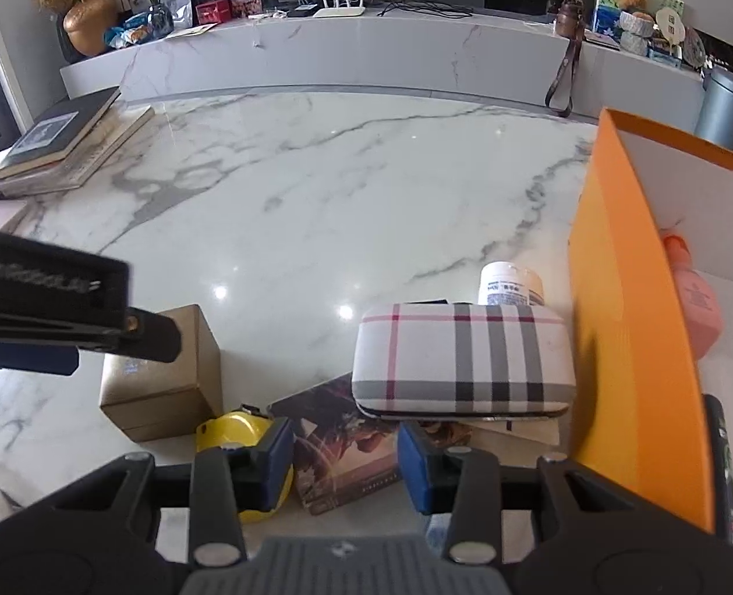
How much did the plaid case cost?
I can't tell its price from the photo.
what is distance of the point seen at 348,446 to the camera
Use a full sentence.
The distance from the camera to the point seen at 348,446 is 18.8 cm.
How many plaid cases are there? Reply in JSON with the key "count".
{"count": 1}
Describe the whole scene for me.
A black gripper with blue fingertips reaches over a glossy white marble-patterned surface. In front of it are a brownish box, a round yellow object, a dark box with a picture on it and a plaid case, with an open orange-sided box on the right. Books are stacked on the left, and a raised ledge at the back holds assorted items.
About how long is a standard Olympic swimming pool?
50 metres
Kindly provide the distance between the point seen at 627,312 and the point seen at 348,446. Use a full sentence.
The point seen at 627,312 and the point seen at 348,446 are 13.7 cm apart.
